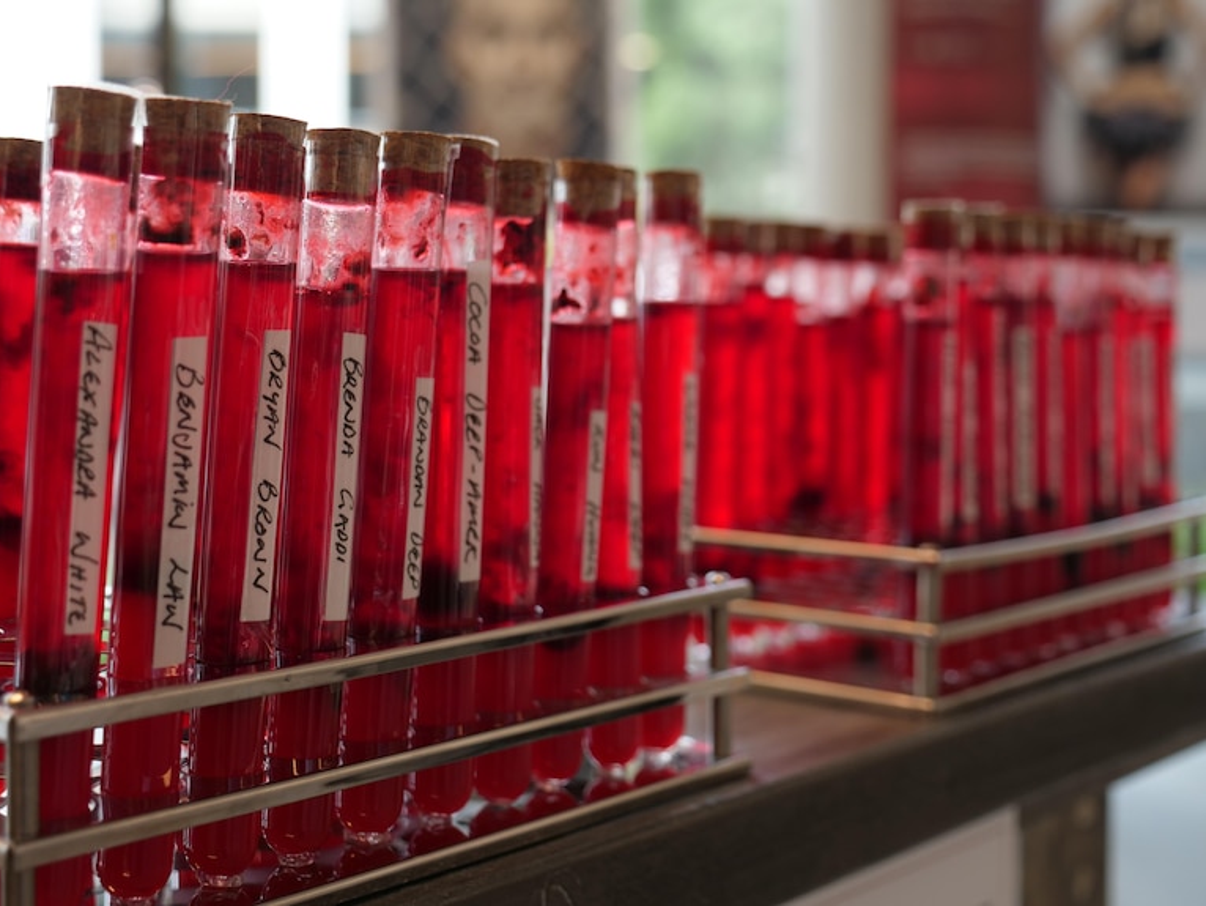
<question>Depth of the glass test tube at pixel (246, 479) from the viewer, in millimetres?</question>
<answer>approximately 579 millimeters</answer>
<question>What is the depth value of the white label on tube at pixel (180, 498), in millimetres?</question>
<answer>approximately 561 millimeters</answer>
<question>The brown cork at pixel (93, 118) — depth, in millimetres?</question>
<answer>approximately 545 millimeters</answer>
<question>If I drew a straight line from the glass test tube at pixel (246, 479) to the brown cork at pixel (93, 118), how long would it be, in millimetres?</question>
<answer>approximately 99 millimeters</answer>
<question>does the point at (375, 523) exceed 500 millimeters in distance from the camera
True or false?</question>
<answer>true</answer>
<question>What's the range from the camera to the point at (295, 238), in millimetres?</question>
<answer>approximately 586 millimeters</answer>
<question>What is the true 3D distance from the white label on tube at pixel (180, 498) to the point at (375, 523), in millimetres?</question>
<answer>approximately 70 millimeters</answer>
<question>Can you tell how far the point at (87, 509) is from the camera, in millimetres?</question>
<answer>approximately 548 millimeters</answer>
